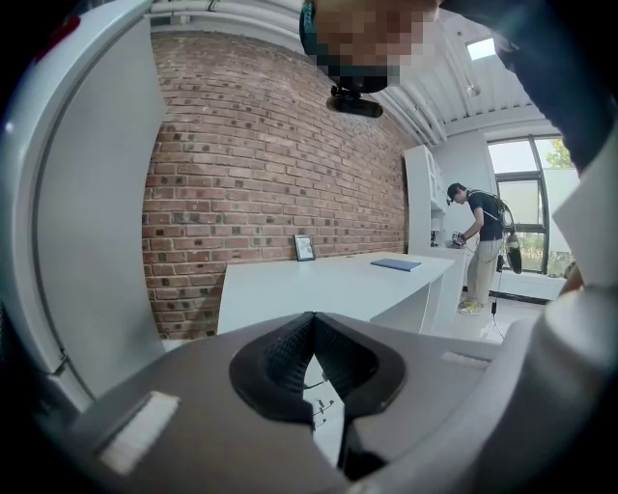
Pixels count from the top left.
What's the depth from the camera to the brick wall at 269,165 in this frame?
roughly 0.71 metres
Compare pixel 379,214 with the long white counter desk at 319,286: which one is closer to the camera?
the long white counter desk at 319,286
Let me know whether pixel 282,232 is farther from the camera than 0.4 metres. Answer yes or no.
yes
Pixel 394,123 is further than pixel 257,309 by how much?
roughly 1.11 metres
